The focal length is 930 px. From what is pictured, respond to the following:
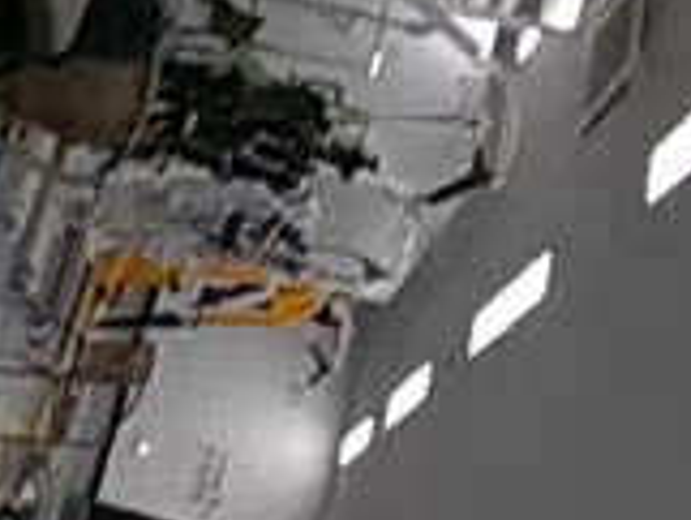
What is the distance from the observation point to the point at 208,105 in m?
2.91

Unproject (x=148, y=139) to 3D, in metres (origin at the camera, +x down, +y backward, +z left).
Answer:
(-0.426, -3.223, 0.696)

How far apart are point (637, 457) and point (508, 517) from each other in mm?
1395

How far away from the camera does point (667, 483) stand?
3.68 metres

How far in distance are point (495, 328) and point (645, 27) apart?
2075 mm

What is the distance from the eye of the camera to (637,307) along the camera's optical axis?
4.40 metres

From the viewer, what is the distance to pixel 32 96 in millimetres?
1919

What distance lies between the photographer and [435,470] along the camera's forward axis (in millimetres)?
6875

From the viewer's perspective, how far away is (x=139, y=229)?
532.8 centimetres

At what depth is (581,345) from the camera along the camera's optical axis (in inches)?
192.72

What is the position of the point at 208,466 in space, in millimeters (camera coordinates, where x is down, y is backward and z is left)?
(2025, -9002, 1351)

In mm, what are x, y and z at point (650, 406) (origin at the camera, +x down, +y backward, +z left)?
(587, -4007, -1178)

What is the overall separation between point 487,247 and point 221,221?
3272 mm

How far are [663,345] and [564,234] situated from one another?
5.462 feet

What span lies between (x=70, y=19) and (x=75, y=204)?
3.96 meters

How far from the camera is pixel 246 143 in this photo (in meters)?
3.08

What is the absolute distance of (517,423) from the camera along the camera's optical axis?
18.040 feet
